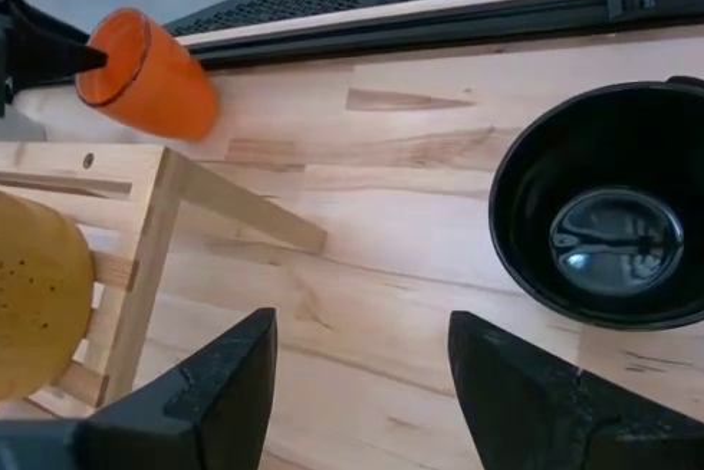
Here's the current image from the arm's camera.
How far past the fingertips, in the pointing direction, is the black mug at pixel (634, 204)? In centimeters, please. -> 16.6
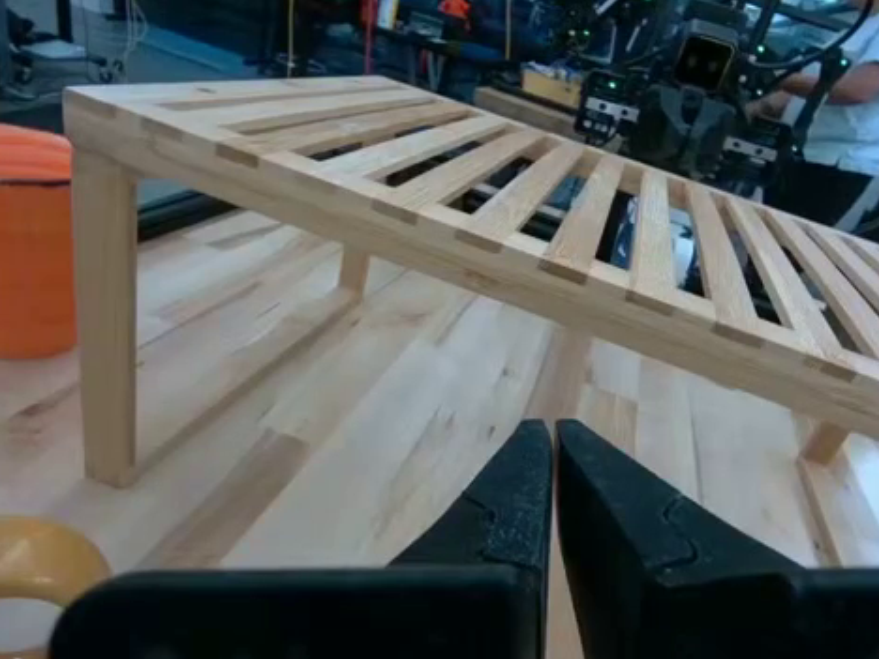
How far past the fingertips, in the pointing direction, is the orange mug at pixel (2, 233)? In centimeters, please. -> 19.1
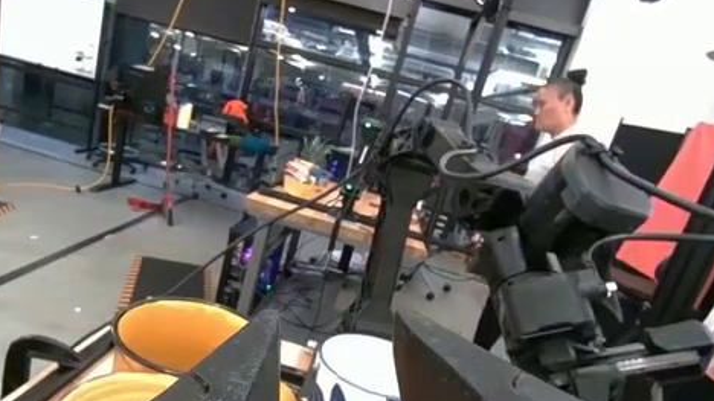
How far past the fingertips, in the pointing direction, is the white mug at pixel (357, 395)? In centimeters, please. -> 18.2
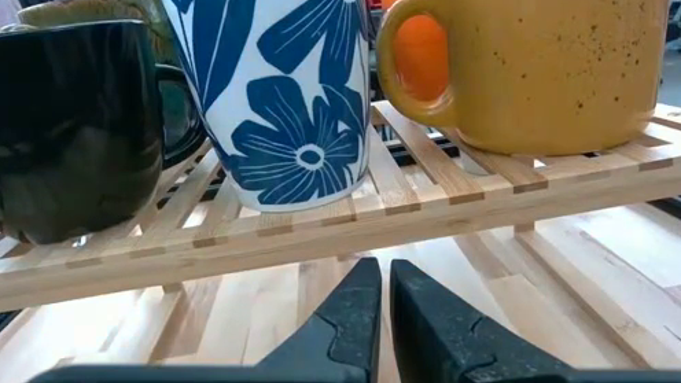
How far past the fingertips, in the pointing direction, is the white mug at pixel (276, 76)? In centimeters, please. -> 8.3
